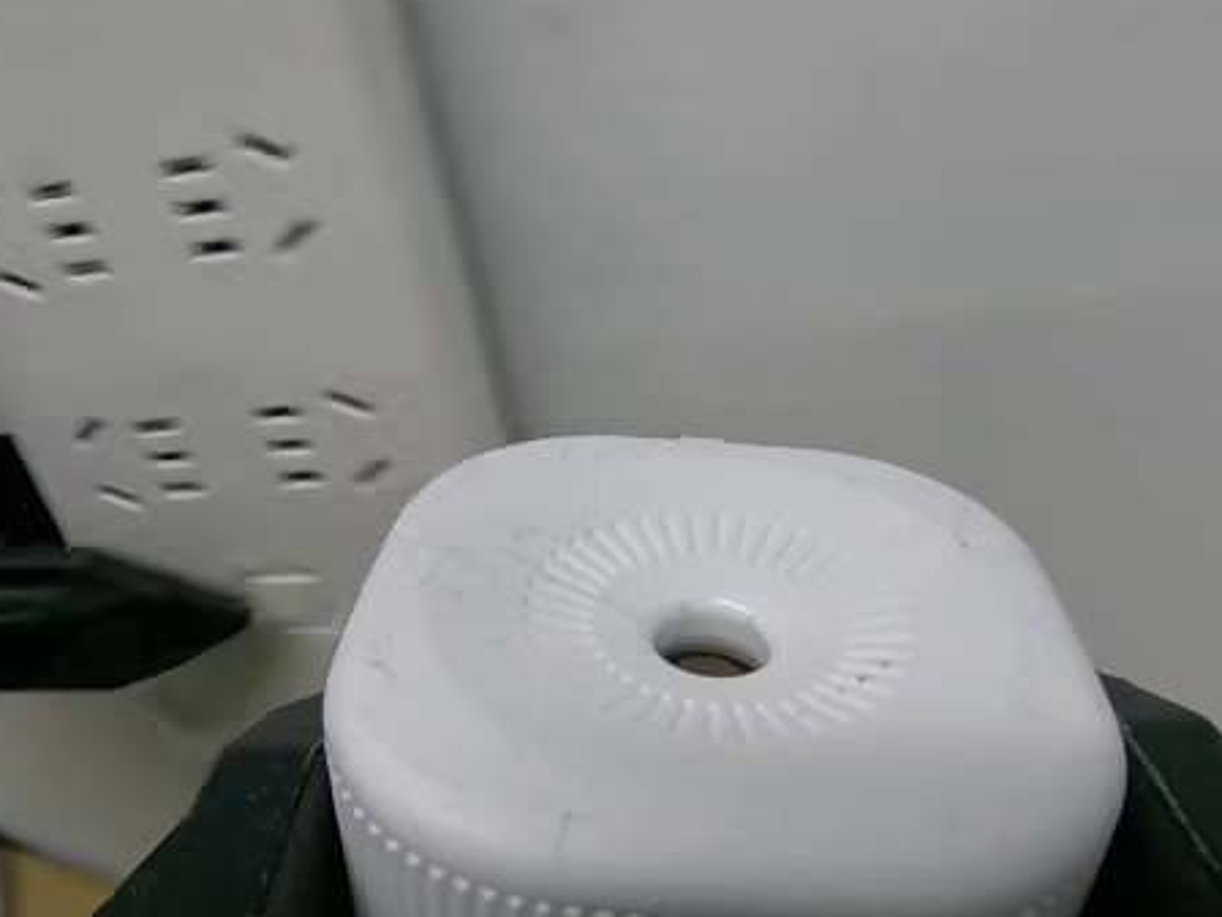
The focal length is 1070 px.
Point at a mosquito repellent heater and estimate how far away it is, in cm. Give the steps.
Pixel: (717, 703)
Opposite edges: (341, 839), (1111, 839)
Size in pixels = 1111 − 341 = 770 px
Physical size ≈ 5.1 cm
Distance from the camera = focal length × physical size ÷ size in pixels = 1070 × 5.1 ÷ 770 = 7.1 cm
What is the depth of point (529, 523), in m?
0.092
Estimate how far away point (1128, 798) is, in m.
0.074
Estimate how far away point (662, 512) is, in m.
0.095
